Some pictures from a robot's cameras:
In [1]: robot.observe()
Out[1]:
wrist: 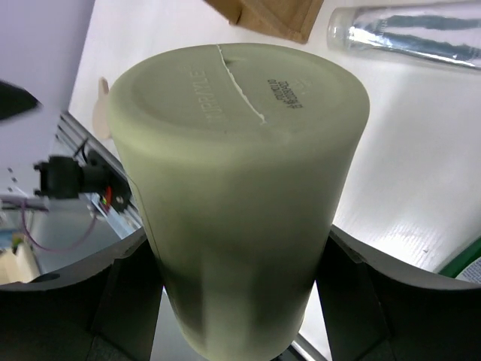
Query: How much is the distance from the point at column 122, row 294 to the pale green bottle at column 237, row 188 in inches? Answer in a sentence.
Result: It's about 2.2 inches.
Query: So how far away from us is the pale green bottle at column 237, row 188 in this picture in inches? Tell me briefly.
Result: Close to 2.3 inches.
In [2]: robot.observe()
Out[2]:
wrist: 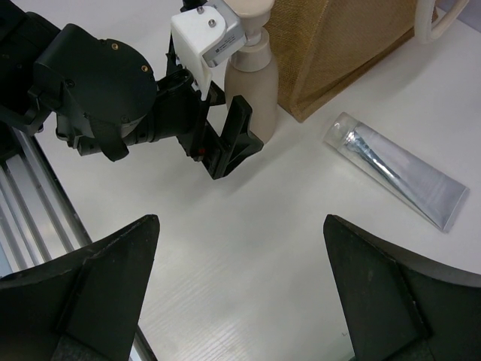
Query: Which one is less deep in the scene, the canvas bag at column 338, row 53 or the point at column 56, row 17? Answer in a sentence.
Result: The canvas bag at column 338, row 53 is in front.
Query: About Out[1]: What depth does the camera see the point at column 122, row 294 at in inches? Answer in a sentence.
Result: It's about 3.5 inches away.
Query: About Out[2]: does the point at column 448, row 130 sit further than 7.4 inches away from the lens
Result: Yep
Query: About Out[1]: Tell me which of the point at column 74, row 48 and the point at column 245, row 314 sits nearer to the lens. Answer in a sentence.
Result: The point at column 245, row 314 is closer.
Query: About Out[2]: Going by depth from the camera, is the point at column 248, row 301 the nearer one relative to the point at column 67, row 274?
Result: Nope
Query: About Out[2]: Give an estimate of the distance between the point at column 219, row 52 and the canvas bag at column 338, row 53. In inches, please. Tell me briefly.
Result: Close to 8.4 inches.
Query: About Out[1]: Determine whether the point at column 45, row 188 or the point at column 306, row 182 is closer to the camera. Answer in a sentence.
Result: The closer one is the point at column 306, row 182.
